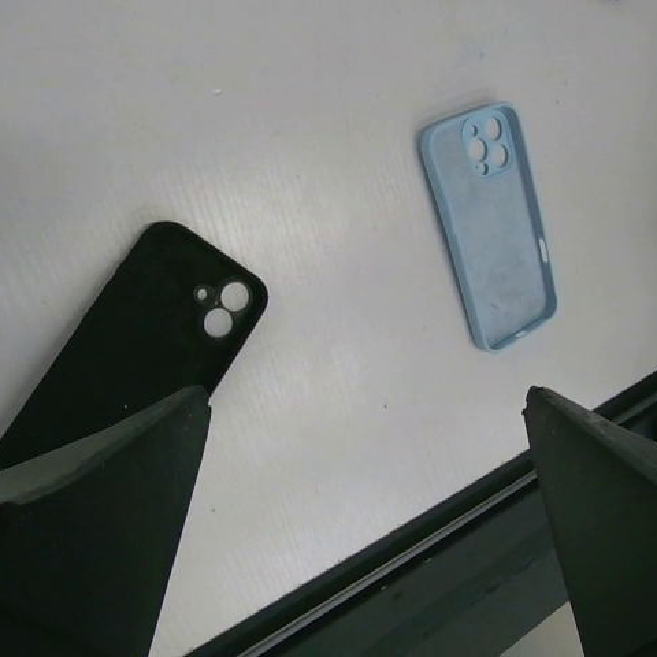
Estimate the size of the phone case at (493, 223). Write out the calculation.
Physical span: about 16.9 cm
Edge pixels: (463, 114), (525, 334)
Apparent span = sqrt((525 - 463)^2 + (334 - 114)^2) = 229 px
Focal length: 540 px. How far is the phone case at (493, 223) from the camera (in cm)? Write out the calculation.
Depth = focal length * physical span / apparent span = 540 * 16.9 / 229 = 39.9 cm
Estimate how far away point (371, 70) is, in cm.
32.5
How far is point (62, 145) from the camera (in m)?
0.254
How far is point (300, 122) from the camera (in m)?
0.309
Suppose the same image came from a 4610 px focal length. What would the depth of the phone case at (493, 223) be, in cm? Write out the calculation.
Depth = focal length * physical span / apparent span = 4610 * 16.9 / 229 = 340.2 cm
